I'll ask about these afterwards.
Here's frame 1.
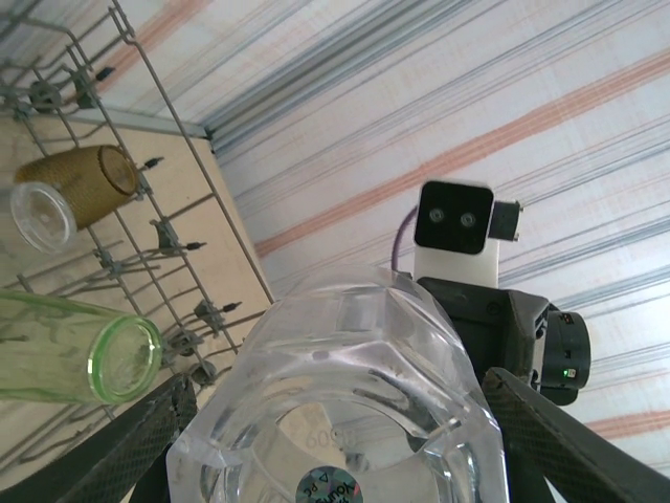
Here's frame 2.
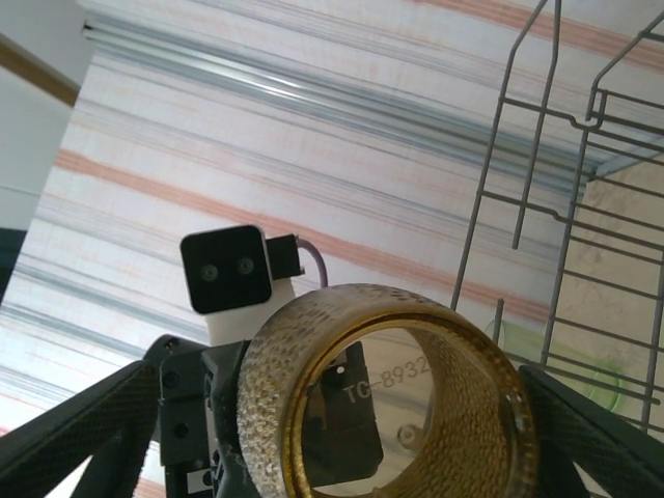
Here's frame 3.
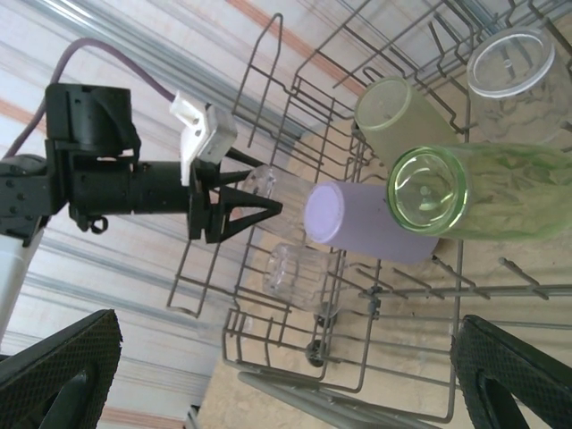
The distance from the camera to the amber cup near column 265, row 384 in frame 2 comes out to 8.8 cm.
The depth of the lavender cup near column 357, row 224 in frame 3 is 32.1 cm.
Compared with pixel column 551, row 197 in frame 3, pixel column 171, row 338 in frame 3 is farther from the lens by 57.3 cm.
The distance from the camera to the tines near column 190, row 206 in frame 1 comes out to 60.4 cm.
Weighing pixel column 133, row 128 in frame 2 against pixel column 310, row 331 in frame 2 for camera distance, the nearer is pixel column 310, row 331 in frame 2.
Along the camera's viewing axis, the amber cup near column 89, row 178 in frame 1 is 34.7 cm out.
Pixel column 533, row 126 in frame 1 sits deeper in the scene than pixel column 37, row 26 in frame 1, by 24.6 cm.
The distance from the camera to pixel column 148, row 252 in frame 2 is 75.4 cm.
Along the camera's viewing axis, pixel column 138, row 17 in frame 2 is 70.4 cm out.
